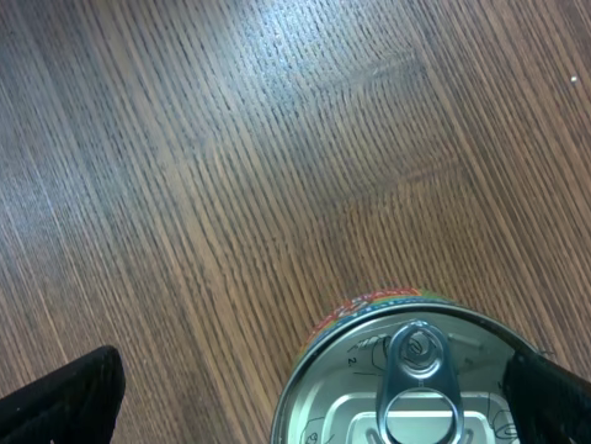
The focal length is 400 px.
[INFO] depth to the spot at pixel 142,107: 0.14 m.
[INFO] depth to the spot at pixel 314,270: 0.13 m.
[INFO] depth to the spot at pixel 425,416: 0.10 m.
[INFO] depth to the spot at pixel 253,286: 0.13 m.
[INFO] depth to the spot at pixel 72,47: 0.14 m.
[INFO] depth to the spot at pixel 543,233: 0.12 m.
